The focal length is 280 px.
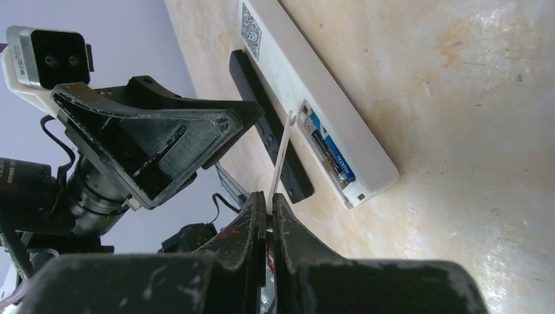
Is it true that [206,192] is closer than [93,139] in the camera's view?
No

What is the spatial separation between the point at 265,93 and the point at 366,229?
0.472ft

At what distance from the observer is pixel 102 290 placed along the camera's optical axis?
3.1cm

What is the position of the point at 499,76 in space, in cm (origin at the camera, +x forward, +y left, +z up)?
(8.5, -6.7, 2.5)

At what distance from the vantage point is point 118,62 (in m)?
0.595

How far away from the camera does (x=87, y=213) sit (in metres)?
0.241

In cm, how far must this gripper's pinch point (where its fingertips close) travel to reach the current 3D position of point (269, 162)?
17.9

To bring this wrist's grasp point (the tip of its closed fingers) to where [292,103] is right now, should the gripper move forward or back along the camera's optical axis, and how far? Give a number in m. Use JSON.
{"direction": "forward", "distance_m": 0.019}

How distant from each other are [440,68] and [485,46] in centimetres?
1.7

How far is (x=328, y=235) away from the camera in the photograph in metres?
0.248

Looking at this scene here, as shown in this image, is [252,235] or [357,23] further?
[357,23]

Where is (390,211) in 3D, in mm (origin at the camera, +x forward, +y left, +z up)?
(158, -63, -29)

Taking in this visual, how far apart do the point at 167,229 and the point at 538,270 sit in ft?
2.427

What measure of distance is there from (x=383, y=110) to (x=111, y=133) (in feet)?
0.553

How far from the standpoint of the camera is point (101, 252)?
28.5 centimetres

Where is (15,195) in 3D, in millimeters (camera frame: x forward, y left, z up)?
(208, 196, -27)

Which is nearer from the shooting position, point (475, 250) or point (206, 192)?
point (475, 250)

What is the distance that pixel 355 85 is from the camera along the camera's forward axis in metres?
0.145

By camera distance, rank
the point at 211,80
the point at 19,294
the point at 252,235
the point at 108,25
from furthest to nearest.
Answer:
the point at 108,25, the point at 211,80, the point at 19,294, the point at 252,235

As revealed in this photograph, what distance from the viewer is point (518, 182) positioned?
3.58 inches

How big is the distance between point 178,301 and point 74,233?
0.288 meters

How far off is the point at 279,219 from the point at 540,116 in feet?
0.276

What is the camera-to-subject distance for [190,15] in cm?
40.6

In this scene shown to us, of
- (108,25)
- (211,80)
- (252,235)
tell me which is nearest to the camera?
(252,235)

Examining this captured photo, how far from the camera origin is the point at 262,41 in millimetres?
174

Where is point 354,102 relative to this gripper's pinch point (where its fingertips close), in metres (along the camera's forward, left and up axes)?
(0.002, -0.045, 0.051)

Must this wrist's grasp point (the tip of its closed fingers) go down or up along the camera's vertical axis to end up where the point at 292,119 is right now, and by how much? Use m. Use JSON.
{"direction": "up", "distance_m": 0.044}
